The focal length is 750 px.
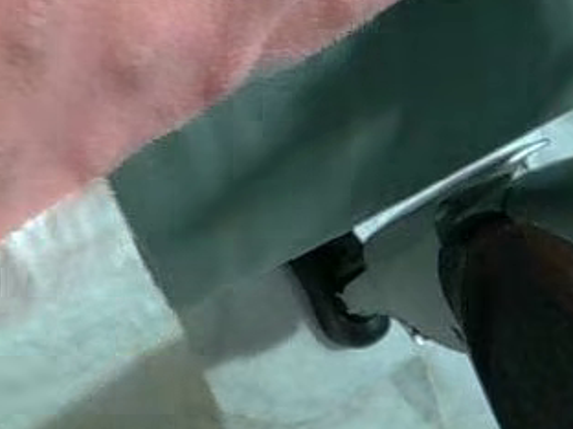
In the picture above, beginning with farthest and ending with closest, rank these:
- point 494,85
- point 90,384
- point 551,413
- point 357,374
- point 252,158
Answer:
point 357,374, point 494,85, point 252,158, point 90,384, point 551,413

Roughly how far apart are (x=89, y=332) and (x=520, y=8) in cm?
14.5

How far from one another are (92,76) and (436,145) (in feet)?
0.454

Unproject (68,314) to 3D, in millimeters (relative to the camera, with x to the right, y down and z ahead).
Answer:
(-39, 18, 130)

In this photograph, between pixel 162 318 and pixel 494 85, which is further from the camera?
pixel 494 85

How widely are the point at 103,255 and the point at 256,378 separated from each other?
548 millimetres

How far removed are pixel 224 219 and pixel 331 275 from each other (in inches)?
18.58

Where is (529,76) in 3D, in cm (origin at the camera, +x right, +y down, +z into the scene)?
(6.9, -3.9, 22.5)

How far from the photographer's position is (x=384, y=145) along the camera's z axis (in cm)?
20.7

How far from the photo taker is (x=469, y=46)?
20.6 centimetres

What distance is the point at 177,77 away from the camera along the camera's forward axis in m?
0.105

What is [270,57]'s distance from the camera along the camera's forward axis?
4.58 inches

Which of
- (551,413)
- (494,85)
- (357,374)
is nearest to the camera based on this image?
(551,413)

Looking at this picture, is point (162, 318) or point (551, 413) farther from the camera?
point (162, 318)

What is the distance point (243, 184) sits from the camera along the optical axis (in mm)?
185

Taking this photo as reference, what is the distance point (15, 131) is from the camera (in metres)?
0.097

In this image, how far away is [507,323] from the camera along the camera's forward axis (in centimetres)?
9.4

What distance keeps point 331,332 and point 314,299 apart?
1.33 inches

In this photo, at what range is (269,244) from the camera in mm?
204

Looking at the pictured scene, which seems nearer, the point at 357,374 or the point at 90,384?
the point at 90,384

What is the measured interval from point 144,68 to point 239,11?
15 millimetres

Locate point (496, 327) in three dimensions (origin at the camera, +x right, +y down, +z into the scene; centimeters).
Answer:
(2.6, 1.4, 9.6)

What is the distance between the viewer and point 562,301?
0.083 metres
